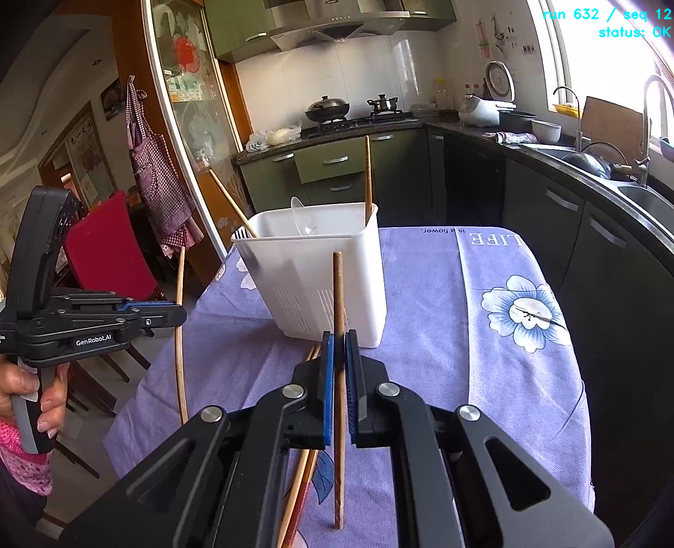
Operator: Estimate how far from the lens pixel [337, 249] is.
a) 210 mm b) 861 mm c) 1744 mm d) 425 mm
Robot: a) 210 mm
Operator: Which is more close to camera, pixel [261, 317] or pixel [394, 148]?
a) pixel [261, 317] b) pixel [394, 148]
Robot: a) pixel [261, 317]
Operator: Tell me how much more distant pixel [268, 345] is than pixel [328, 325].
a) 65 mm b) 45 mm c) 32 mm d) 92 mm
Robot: b) 45 mm
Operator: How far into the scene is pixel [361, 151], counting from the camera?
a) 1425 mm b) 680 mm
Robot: a) 1425 mm
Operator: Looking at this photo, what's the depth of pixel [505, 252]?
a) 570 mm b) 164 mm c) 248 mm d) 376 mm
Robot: d) 376 mm
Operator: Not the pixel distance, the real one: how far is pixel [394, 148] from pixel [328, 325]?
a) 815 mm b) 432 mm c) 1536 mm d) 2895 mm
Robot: c) 1536 mm
